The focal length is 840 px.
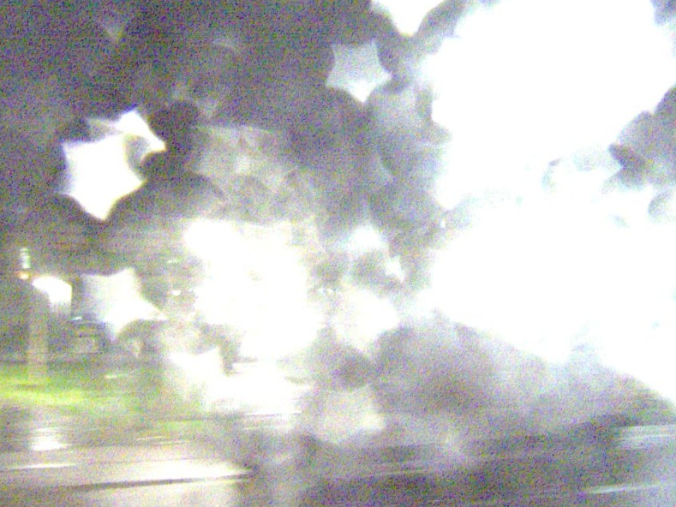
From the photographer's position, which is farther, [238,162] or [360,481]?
[238,162]

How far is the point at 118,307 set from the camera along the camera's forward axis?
66489mm

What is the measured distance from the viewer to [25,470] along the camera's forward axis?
9823 millimetres

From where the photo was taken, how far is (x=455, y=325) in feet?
35.3

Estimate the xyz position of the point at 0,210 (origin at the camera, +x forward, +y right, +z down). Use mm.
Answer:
(32331, -13141, -1642)

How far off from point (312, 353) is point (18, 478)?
14.2ft

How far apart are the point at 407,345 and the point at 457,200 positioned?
39.0m

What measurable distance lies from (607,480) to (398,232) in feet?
192

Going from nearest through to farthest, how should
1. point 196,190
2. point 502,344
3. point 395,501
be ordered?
point 395,501 < point 502,344 < point 196,190

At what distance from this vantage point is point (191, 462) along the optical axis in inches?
424

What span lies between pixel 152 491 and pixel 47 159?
49.5ft

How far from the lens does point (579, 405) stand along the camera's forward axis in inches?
465

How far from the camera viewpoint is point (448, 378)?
10568 millimetres

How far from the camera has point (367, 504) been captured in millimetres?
9051

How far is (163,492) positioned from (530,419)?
5039mm

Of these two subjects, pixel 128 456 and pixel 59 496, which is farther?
pixel 128 456

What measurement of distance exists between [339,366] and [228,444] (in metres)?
1.60

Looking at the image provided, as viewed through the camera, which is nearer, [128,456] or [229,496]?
[229,496]

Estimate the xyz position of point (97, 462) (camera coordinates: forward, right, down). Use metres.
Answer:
(10.50, -3.12, 2.59)

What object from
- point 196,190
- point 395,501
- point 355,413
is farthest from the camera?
point 196,190

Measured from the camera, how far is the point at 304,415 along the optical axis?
9.44m

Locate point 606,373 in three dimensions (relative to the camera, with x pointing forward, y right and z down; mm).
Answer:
(12059, 3745, 1642)

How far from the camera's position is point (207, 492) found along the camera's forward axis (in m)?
9.20
